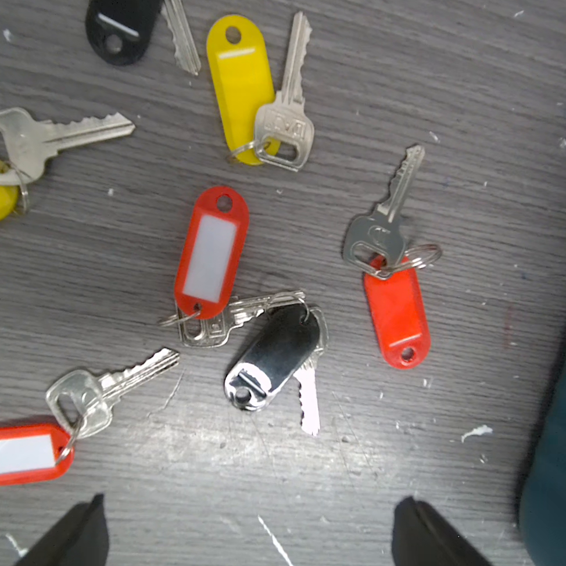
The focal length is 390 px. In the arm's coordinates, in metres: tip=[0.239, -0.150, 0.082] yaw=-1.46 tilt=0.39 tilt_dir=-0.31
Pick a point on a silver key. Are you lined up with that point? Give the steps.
Silver key: at (36, 140)
Spot straight below the gripper: (212, 414)
Offset right in the picture ~ -0.061 m
Offset up in the picture ~ 0.100 m
Picture right, in the arm's axes = (cos(yaw), sin(yaw)) = (cos(-1.46), sin(-1.46)) = (0.111, -0.994)
Picture up, in the arm's axes = (-sin(yaw), cos(yaw)) = (0.994, 0.111)
Move = offset right * picture right + offset up * picture up = -0.061 * (0.111, -0.994) + 0.100 * (0.994, 0.111) = (0.093, 0.072) m
Target = tip + move = (0.239, -0.150) + (0.093, 0.072) = (0.332, -0.078) m
Distance to move = sqrt(0.093**2 + 0.072**2) = 0.118 m
Lined up (within 0.02 m)? 0.118 >= 0.02, so no
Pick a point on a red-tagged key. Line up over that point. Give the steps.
Red-tagged key: at (218, 225)
Spot straight below the gripper: (212, 414)
Offset right in the picture ~ 0.003 m
Offset up in the picture ~ 0.073 m
Picture right, in the arm's axes = (cos(yaw), sin(yaw)) = (cos(-1.46), sin(-1.46)) = (0.111, -0.994)
Picture up, in the arm's axes = (-sin(yaw), cos(yaw)) = (0.994, 0.111)
Move = offset right * picture right + offset up * picture up = 0.003 * (0.111, -0.994) + 0.073 * (0.994, 0.111) = (0.073, 0.005) m
Target = tip + move = (0.239, -0.150) + (0.073, 0.005) = (0.312, -0.145) m
Distance to move = sqrt(0.073**2 + 0.005**2) = 0.073 m
Lined up already (within 0.02 m)? 0.073 >= 0.02, so no
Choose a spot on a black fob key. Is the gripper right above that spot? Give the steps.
Black fob key: at (125, 0)
Spot straight below the gripper: (212, 414)
Offset right in the picture ~ -0.029 m
Offset up in the picture ~ 0.144 m
Picture right, in the arm's axes = (cos(yaw), sin(yaw)) = (cos(-1.46), sin(-1.46)) = (0.111, -0.994)
Picture up, in the arm's axes = (-sin(yaw), cos(yaw)) = (0.994, 0.111)
Move = offset right * picture right + offset up * picture up = -0.029 * (0.111, -0.994) + 0.144 * (0.994, 0.111) = (0.140, 0.045) m
Target = tip + move = (0.239, -0.150) + (0.140, 0.045) = (0.379, -0.105) m
Distance to move = sqrt(0.140**2 + 0.045**2) = 0.147 m
Lined up (within 0.02 m)? 0.147 >= 0.02, so no
